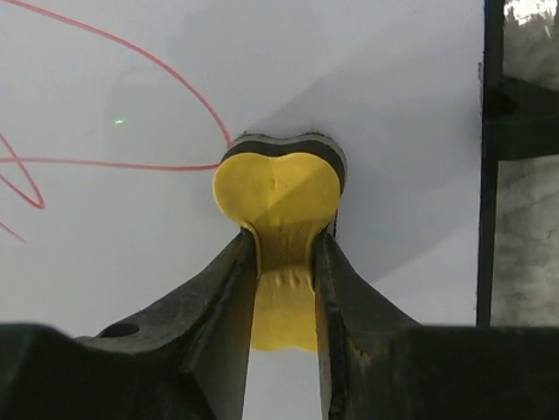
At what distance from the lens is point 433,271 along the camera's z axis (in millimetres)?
166

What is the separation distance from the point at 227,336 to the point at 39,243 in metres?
0.109

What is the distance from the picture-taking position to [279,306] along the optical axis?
15.0cm

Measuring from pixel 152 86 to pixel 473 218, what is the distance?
0.364 ft

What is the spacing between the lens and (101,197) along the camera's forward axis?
0.162m

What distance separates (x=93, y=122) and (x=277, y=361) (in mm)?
111

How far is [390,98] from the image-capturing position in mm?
140

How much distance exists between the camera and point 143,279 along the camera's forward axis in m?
0.178

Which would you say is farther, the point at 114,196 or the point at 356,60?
the point at 114,196

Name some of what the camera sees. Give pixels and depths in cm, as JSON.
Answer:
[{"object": "yellow eraser", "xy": [274, 190], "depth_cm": 13.1}]

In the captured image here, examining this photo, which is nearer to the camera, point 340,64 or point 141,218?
point 340,64

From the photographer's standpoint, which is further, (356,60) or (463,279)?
(463,279)

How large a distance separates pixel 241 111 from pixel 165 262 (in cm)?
6.4

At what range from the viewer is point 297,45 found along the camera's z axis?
0.135m

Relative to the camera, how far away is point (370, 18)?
0.132 metres

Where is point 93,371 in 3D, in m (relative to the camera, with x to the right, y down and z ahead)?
(-0.017, 0.015, 0.045)

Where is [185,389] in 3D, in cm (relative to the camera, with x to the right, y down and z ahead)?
(-1.3, 2.5, 6.8)

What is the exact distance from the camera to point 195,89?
141 mm
